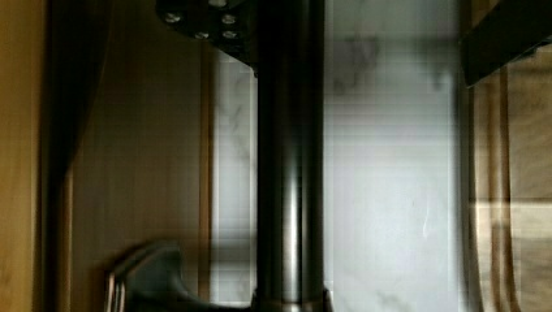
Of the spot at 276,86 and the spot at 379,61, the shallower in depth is the spot at 276,86.
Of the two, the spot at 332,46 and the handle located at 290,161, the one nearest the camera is the handle located at 290,161.
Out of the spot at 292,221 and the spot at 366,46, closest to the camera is the spot at 292,221.
